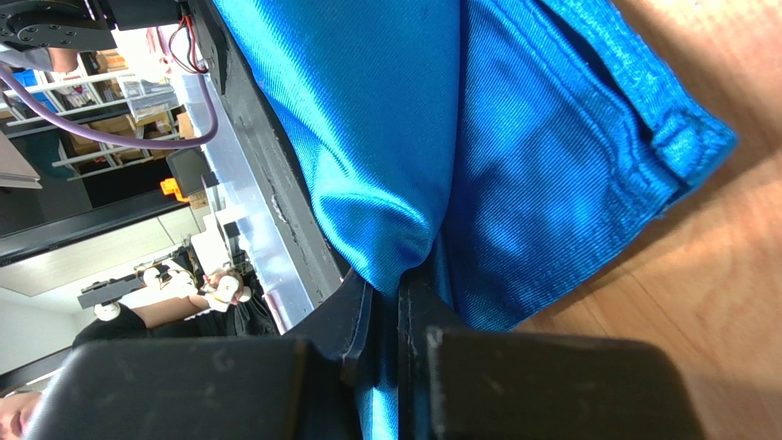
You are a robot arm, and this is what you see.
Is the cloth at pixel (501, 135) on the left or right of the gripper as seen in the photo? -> right
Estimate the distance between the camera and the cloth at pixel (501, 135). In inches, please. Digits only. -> 3.7
